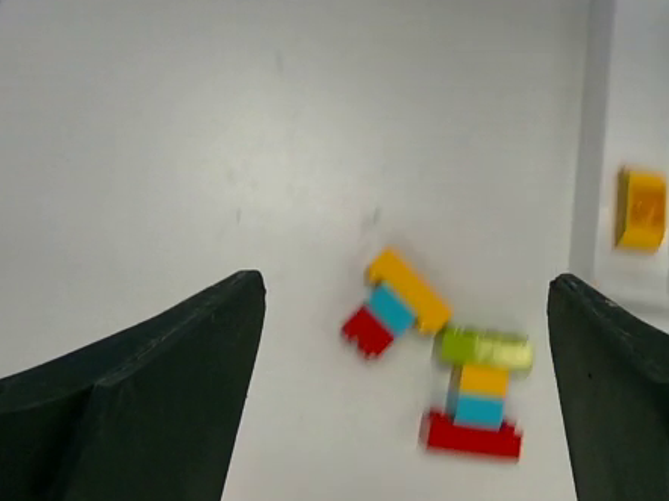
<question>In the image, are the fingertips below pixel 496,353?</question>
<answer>no</answer>
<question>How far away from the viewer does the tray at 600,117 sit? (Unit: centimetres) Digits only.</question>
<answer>46.0</answer>
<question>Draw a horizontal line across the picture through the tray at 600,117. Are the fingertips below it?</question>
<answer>yes</answer>
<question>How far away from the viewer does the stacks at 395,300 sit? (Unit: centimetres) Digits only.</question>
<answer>39.0</answer>
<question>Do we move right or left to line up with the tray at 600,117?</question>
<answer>right</answer>
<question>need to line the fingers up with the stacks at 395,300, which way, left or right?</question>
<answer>left</answer>
